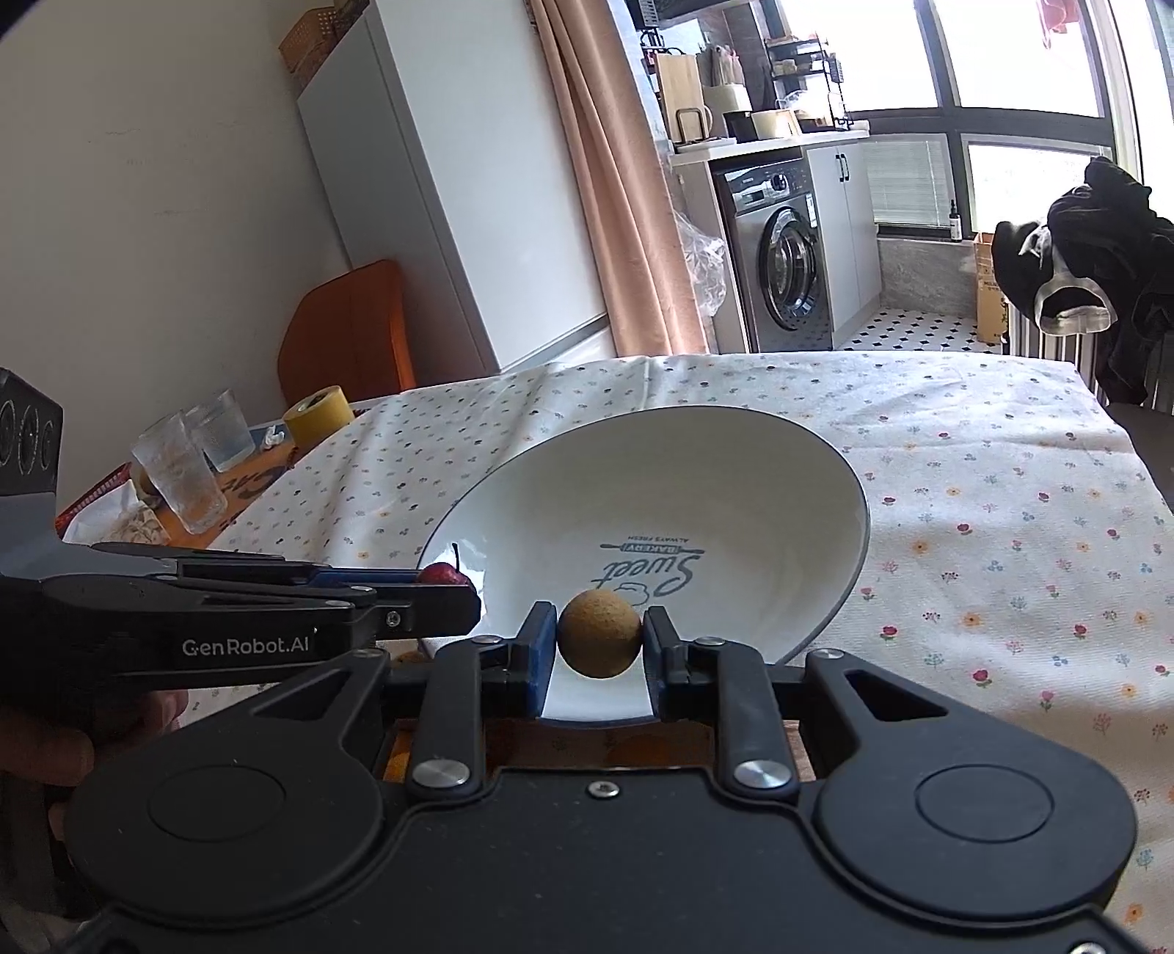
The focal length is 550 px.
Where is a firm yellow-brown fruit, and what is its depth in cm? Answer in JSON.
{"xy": [596, 624], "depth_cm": 12.8}
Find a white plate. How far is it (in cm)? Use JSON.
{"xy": [727, 518], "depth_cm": 27.7}
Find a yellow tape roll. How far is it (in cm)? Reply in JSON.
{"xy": [323, 412], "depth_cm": 56.5}
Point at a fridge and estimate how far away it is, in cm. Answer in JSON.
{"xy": [430, 114], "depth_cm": 83.4}
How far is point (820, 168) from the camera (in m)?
1.794
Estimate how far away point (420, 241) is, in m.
1.020
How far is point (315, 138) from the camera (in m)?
1.064
